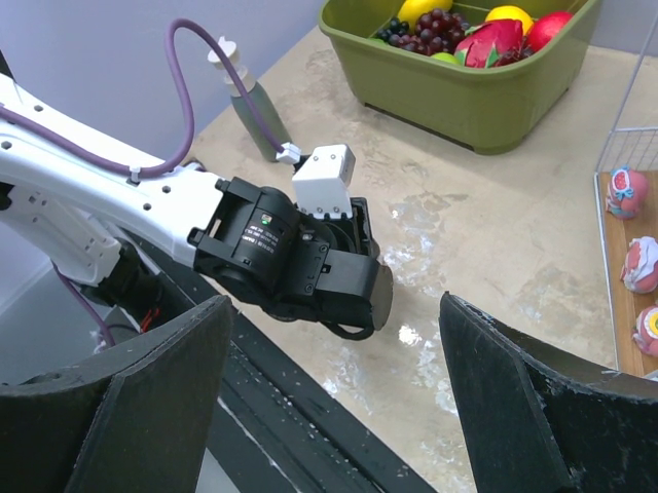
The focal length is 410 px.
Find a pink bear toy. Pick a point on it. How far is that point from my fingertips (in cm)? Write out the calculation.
Where the fingertips would meet: pixel (333, 301), depth ≈ 14.9 cm
Pink bear toy: pixel (629, 185), depth ≈ 45.3 cm
Forward = object depth − fingertip depth = 45.3 − 14.9 = 30.4 cm
Right of the fingertips ≈ 33.3 cm
Down from the fingertips ≈ -9.4 cm
Total distance = √(forward² + right² + down²) = √(30.4² + 33.3² + (-9.4)²) = 46.1 cm
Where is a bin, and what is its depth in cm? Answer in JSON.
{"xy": [483, 108], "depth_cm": 52.7}
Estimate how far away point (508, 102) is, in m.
0.513
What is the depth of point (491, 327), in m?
0.106
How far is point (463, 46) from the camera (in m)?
0.594
